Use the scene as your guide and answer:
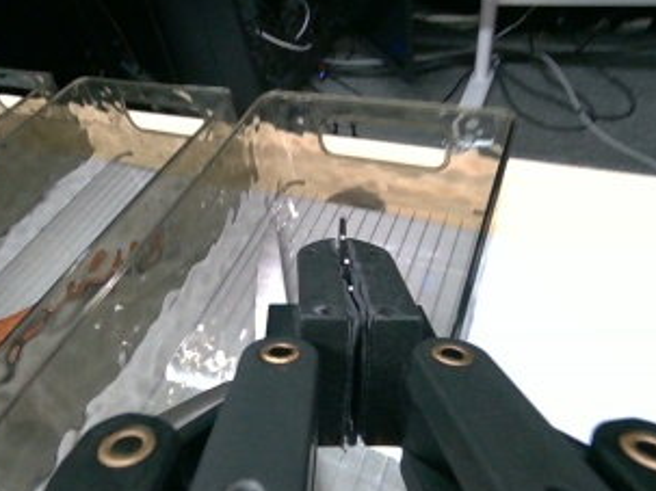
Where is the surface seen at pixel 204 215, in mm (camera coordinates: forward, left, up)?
(279, 75, 18)

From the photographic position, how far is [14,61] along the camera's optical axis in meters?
1.08

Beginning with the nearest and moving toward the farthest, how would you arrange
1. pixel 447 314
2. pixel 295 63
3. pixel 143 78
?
pixel 447 314, pixel 143 78, pixel 295 63

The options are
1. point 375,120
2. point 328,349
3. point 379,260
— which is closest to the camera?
point 328,349

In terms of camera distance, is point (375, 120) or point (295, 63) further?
point (295, 63)

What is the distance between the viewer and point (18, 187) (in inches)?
14.15

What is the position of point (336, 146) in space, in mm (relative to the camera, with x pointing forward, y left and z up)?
(320, -5, 67)

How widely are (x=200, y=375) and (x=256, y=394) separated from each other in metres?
0.21

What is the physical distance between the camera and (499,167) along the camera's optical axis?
0.23 meters

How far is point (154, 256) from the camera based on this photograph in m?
0.24

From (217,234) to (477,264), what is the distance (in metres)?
0.16

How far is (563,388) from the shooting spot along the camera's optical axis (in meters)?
0.23

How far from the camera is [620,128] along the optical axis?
136.1cm

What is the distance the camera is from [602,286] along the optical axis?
0.27 m

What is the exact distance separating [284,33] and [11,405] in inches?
62.73

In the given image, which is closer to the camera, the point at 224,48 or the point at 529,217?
the point at 529,217

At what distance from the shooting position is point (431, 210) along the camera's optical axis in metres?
0.31

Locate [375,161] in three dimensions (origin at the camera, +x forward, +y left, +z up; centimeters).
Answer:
(31.2, -3.1, 5.5)

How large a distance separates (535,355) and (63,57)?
4.676 ft

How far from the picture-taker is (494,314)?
264 millimetres

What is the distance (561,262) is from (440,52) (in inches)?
64.39

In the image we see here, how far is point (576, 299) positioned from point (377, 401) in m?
0.22
